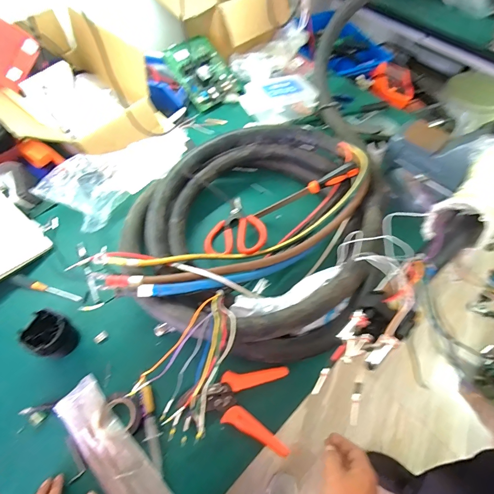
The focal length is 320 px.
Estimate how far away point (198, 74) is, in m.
0.885
